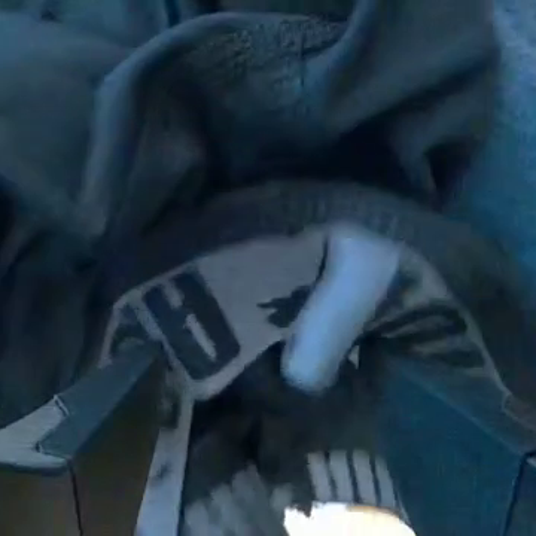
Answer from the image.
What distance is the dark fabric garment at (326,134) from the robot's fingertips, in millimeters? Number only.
50
